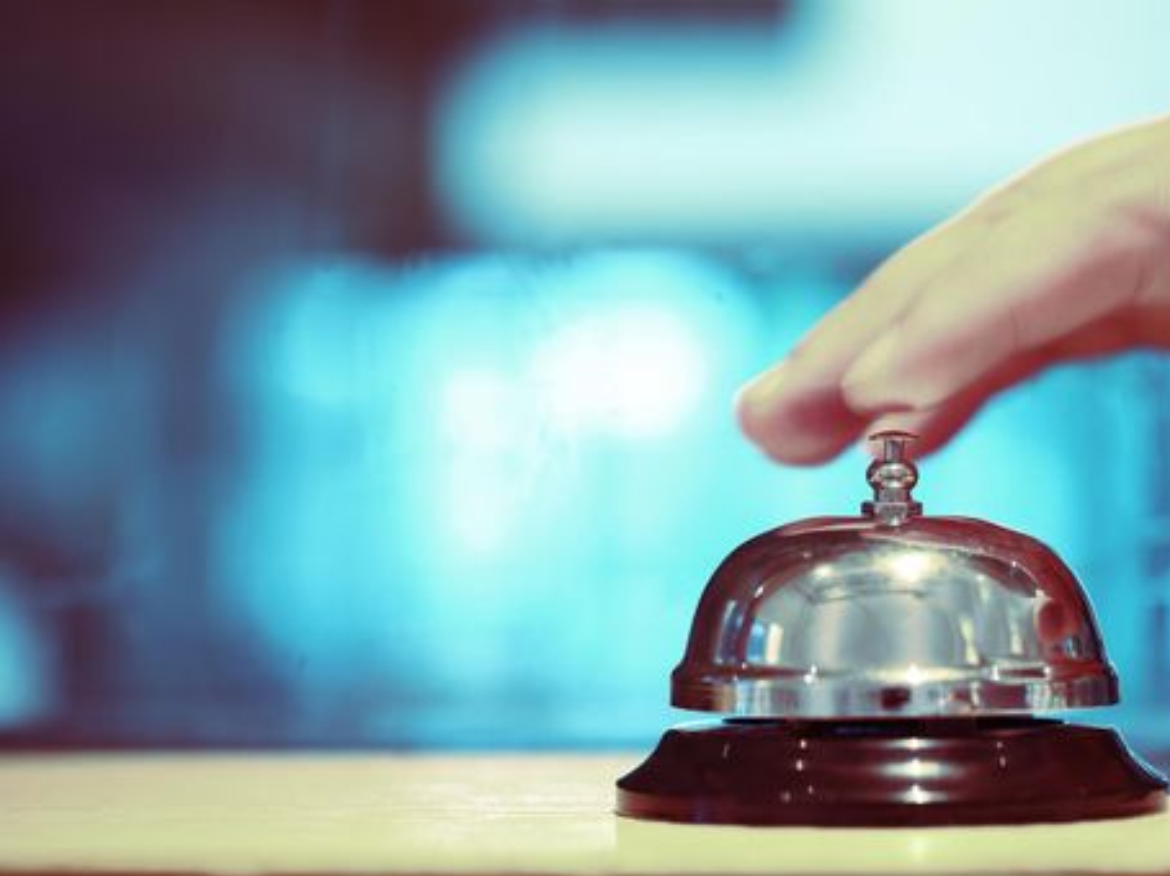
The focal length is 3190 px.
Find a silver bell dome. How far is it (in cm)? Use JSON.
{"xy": [895, 619], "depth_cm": 49.1}
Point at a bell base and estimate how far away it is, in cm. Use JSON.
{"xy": [890, 774], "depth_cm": 47.7}
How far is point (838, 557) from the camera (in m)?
0.502
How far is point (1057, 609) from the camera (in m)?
0.504
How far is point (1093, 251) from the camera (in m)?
0.605
